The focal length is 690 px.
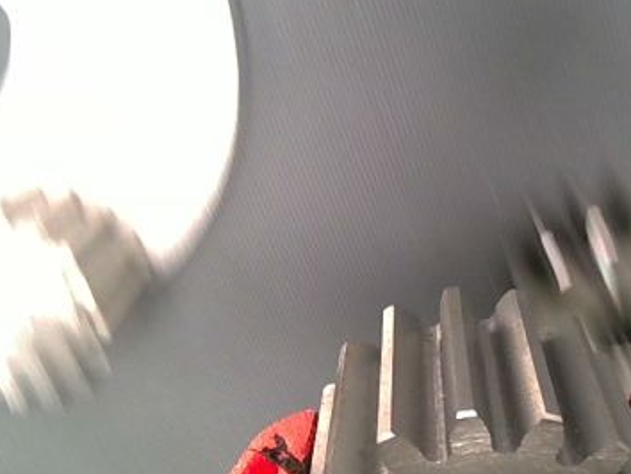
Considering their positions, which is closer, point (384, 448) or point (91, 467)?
point (384, 448)

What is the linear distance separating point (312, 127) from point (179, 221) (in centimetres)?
3.9

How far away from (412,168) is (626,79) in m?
0.050

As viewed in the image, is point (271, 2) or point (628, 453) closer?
point (628, 453)

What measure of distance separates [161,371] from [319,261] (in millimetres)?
55

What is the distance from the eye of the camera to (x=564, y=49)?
13.8 cm

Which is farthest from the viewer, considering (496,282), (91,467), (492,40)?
(91,467)

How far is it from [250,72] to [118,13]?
0.028 m

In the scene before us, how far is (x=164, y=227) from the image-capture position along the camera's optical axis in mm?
166

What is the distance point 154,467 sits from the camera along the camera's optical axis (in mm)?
205

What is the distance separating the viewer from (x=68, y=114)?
5.95 inches

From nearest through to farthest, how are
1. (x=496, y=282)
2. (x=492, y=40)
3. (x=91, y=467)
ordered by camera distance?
(x=492, y=40), (x=496, y=282), (x=91, y=467)

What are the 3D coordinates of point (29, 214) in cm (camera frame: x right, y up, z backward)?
(-5.8, 0.5, -15.1)

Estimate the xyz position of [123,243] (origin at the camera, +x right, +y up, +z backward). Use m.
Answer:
(-0.043, -0.001, -0.163)

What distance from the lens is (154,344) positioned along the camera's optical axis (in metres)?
0.186

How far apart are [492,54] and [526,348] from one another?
0.083 metres

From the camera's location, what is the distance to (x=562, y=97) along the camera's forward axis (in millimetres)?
142

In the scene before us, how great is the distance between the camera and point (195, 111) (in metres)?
0.151

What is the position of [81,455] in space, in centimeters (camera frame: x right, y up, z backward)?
(-6.6, -6.2, -20.6)

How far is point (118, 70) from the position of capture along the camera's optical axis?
146 millimetres

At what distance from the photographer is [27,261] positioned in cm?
14.4

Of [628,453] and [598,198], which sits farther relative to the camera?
[598,198]

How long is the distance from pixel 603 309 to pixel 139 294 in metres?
0.112
